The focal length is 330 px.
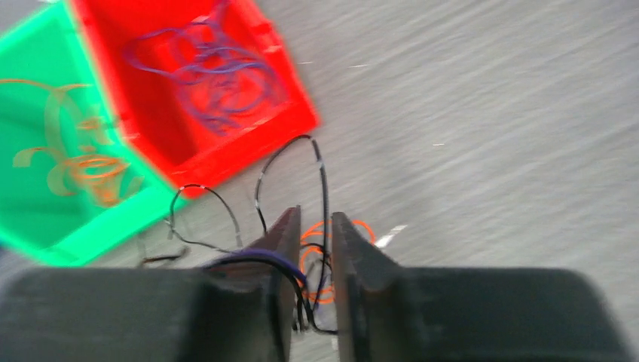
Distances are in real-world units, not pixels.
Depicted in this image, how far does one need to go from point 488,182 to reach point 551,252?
0.209 ft

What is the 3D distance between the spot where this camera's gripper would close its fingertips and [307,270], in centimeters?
12.1

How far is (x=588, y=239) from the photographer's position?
0.743 ft

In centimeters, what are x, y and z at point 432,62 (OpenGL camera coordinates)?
(9.2, 10.0, -27.0)

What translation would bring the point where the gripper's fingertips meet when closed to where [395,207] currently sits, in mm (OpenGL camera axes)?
(61, -3, -105)

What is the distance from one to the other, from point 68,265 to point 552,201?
1.229 ft

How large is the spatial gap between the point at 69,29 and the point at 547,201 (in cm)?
38.0

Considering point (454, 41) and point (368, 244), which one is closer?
point (368, 244)

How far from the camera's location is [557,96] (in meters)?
0.25

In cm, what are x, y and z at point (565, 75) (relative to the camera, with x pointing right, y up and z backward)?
(18.9, 8.3, -24.9)

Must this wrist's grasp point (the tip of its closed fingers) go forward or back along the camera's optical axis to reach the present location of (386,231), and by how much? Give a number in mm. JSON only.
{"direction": "forward", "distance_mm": 103}

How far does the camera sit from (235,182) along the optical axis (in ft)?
0.93

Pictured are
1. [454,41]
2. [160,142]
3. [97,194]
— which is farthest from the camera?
[97,194]

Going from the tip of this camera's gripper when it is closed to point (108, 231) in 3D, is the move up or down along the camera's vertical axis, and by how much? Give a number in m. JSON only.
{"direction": "down", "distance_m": 0.022}

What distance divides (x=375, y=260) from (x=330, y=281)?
17.3cm

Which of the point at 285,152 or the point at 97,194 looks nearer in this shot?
the point at 285,152

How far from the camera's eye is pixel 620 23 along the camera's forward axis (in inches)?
9.78

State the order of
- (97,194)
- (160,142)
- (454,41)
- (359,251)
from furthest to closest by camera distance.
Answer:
(97,194) > (454,41) > (160,142) > (359,251)

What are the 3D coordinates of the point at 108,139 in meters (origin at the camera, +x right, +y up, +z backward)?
(-0.203, 0.040, -0.309)

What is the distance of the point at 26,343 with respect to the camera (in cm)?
3.0

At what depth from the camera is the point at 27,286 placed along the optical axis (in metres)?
0.03

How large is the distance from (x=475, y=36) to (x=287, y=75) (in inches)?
6.43

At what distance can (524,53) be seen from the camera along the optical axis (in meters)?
0.26

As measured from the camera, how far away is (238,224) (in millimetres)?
275

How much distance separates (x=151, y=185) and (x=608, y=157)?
33.5 centimetres

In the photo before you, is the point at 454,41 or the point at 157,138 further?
the point at 454,41

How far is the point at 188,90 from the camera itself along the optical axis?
30.4cm
